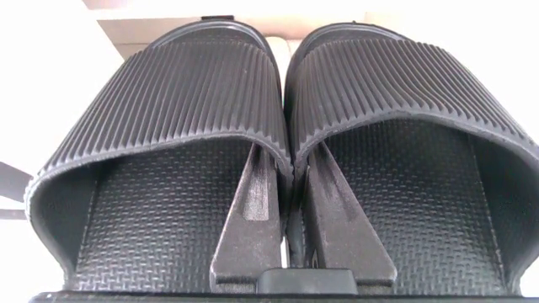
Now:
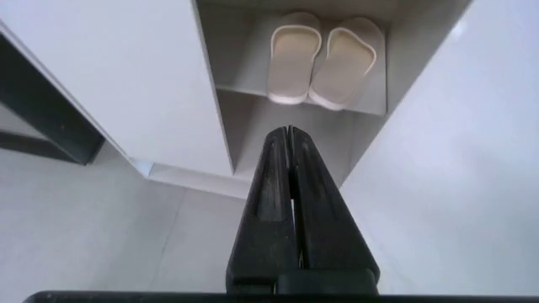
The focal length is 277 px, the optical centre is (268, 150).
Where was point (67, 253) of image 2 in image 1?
out of view
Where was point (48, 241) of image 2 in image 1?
out of view
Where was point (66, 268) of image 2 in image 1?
out of view
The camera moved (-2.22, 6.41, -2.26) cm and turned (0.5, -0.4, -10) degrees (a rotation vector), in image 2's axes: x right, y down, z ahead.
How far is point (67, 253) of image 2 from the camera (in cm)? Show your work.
Same point in image 1: out of view, so can't triangulate
Estimated depth ≈ 71.9 cm
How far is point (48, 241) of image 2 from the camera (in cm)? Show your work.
Same point in image 1: out of view, so can't triangulate
Estimated depth ≈ 73.5 cm
